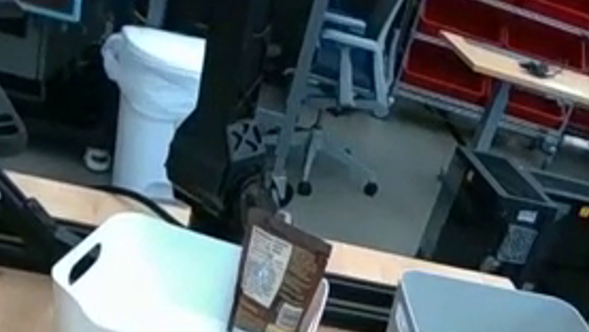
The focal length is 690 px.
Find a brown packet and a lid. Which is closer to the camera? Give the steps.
Brown packet: pixel (283, 260), depth ≈ 53.0 cm
Lid: pixel (162, 47), depth ≈ 219.8 cm
Depths: 53.0 < 219.8
Closer to the camera: brown packet
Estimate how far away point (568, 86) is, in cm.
330.1
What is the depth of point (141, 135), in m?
2.23
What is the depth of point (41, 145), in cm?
259.3
